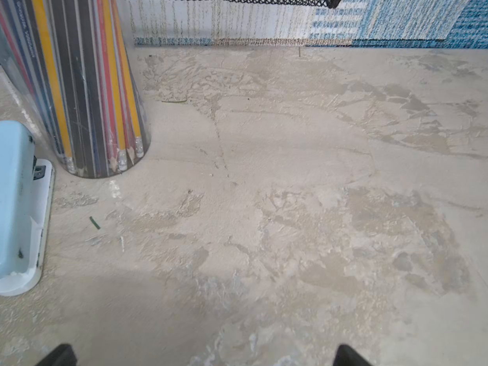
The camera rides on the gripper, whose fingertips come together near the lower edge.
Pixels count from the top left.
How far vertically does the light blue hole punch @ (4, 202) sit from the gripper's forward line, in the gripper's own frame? Looks like 2 cm up.
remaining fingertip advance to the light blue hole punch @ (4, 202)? 9 cm or so.
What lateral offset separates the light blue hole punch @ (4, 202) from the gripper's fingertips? 12 cm left to line up with the light blue hole punch @ (4, 202).
